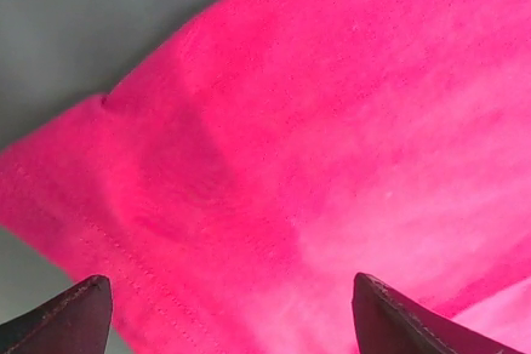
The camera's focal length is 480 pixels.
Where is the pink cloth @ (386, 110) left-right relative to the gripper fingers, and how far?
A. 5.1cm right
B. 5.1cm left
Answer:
A. 5.1cm right
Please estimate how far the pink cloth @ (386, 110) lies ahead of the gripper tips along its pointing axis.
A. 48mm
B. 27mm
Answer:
A. 48mm
